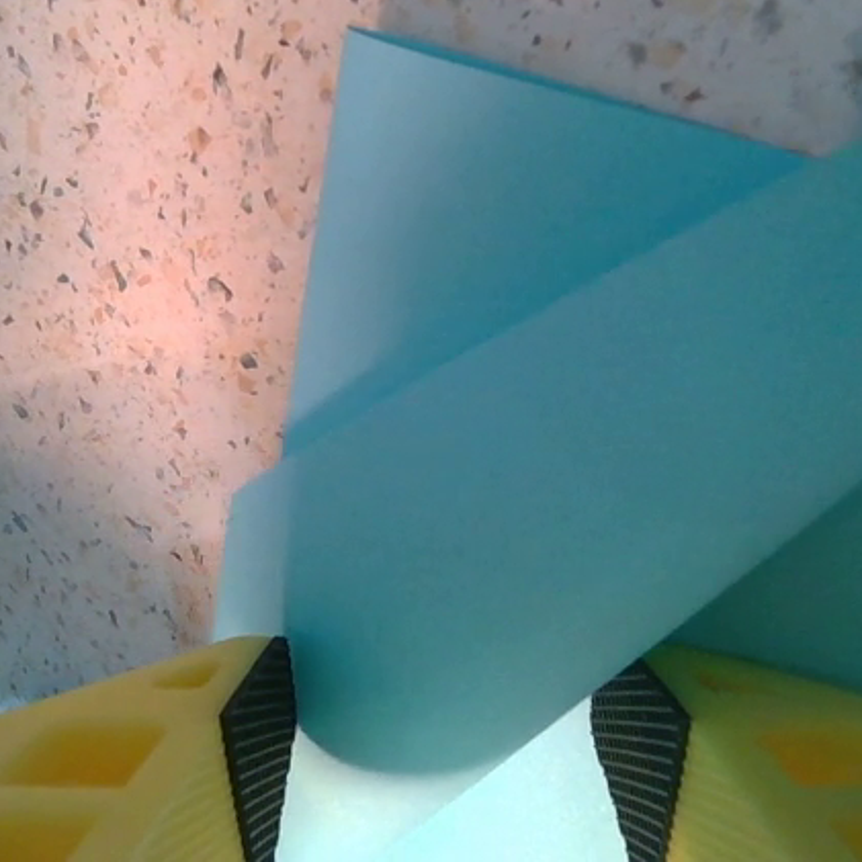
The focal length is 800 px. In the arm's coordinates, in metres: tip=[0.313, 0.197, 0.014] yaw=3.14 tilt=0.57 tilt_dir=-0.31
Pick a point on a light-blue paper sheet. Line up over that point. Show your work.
Light-blue paper sheet: at (617, 340)
Spot straight below the gripper: (453, 676)
Error right in the image ≈ 0.018 m
Error up in the image ≈ 0.043 m
Image right, in the arm's axes = (cos(yaw), sin(yaw)) = (cos(3.14), sin(3.14)) = (-1.000, 0.002)
Image up, in the arm's axes = (-sin(yaw), cos(yaw)) = (-0.002, -1.000)
Move = error right × image right + error up × image up = 0.018 × (-1.000, 0.002) + 0.043 × (-0.002, -1.000) = (-0.018, -0.043) m
Goal = tip + move = (0.313, 0.197) + (-0.018, -0.043) = (0.295, 0.154) m
Length of the move = √((-0.018)² + (-0.043)²) = 0.047 m
Lined up to begin with (within 0.02 m)? 0.047 ≥ 0.02, so no
